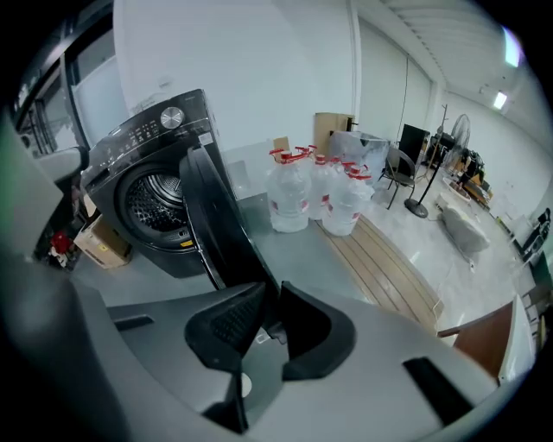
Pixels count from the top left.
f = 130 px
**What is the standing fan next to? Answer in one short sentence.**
The standing fan is next to a chair with a dark backrest.

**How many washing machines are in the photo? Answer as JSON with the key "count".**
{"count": 1}

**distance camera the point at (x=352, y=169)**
693 mm

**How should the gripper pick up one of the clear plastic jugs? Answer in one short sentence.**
Grip it by the red handle at the top and lift it slowly, keeping it upright.

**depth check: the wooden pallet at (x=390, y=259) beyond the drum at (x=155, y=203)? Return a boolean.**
true

